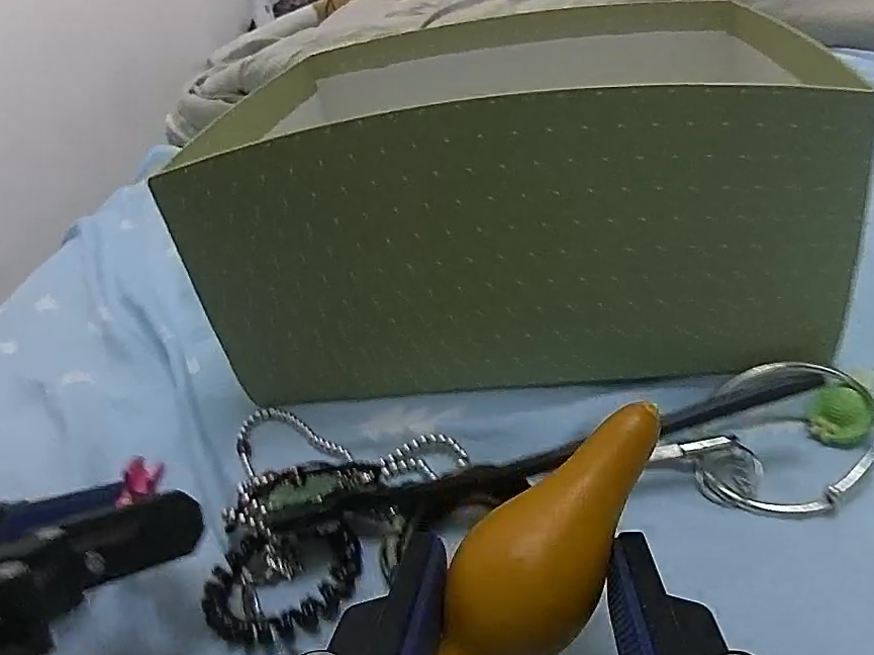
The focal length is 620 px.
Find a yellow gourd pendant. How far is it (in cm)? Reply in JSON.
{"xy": [537, 565], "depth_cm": 10.1}
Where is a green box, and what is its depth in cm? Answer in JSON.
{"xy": [526, 243], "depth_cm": 18.9}
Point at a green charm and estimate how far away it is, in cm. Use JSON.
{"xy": [841, 412], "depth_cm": 18.3}
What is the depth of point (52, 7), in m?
0.782
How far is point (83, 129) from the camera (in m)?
0.949
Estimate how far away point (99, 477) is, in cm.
22.0
